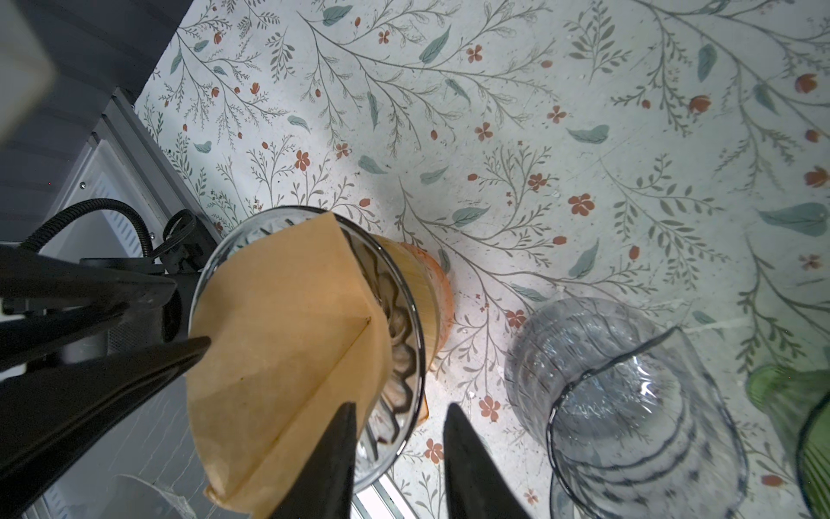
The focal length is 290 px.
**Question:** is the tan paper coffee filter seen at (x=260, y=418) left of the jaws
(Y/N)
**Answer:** Y.

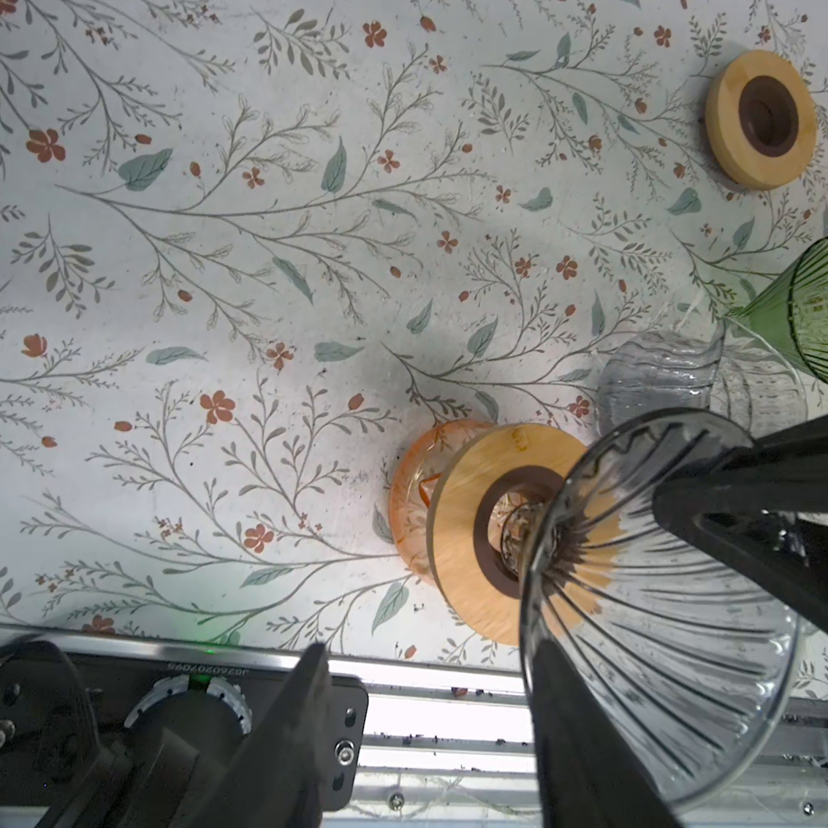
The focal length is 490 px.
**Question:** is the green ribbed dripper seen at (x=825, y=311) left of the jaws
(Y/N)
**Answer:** N.

